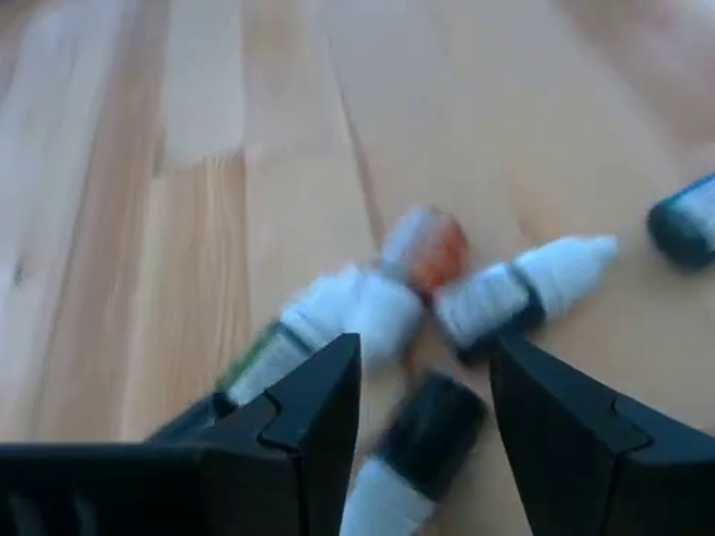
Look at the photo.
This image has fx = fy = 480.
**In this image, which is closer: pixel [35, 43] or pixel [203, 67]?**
Pixel [203, 67].

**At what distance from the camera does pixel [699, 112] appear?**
14.1 cm.

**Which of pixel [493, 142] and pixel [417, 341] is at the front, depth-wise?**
Pixel [417, 341].

